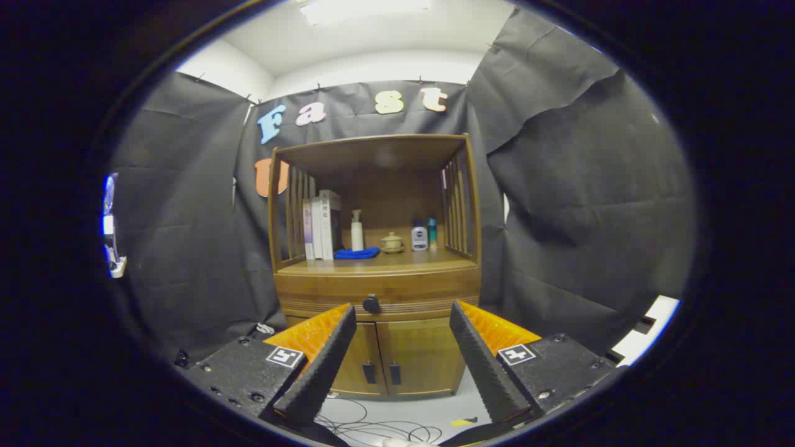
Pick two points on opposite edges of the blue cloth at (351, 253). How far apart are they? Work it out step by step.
Actual size ≈ 16.3 cm
Edge pixels: (334, 255), (380, 252)
Size in the image = √((380 - 334)² + (255 - 252)²) = 46 px
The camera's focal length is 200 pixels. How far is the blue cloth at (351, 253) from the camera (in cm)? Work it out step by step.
Distance = focal length · actual size / size in the image = 200 · 16.3 / 46 = 70.9 cm
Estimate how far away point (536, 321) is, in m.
0.640
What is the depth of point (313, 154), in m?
0.525
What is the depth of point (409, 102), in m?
1.161
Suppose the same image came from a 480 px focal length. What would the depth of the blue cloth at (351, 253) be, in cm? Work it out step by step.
Distance = focal length · actual size / size in the image = 480 · 16.3 / 46 = 170.1 cm
